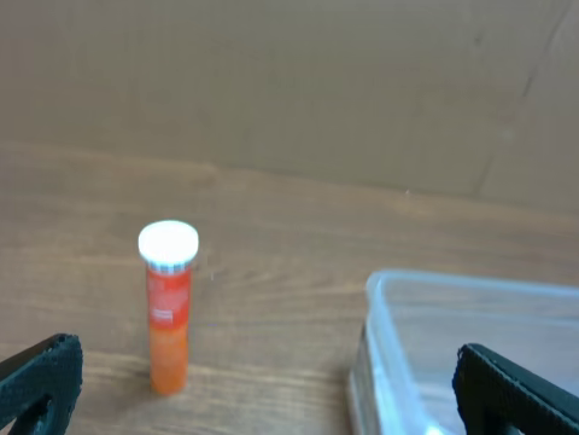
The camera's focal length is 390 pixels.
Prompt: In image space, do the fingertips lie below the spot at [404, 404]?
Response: no

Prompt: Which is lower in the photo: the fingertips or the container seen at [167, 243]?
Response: the fingertips

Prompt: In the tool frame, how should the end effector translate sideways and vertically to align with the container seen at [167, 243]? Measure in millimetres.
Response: 58 millimetres left and 42 millimetres down

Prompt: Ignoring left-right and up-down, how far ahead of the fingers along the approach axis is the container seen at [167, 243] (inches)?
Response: 5.1 inches

